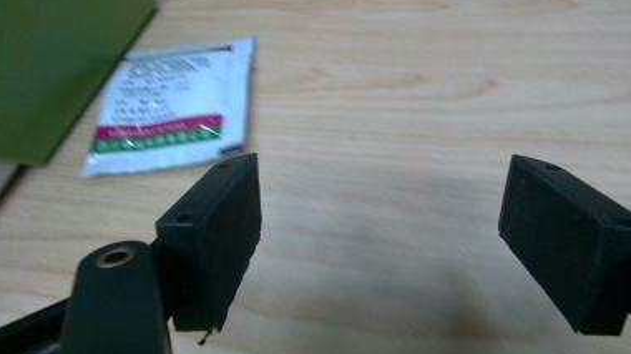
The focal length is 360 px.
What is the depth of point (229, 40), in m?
0.20
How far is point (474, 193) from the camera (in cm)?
13.9
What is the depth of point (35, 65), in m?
0.15
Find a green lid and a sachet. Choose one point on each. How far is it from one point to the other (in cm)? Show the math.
Green lid: at (52, 55), depth ≈ 16.0 cm
Sachet: at (166, 108), depth ≈ 16.6 cm
Difference in the image plane ≈ 5.4 cm
Depth difference = 16.6 − 16.0 = 0.6 cm
Total distance = √(difference in the image plane² + depth difference²) = √(5.4² + 0.6²) = 5.4 cm
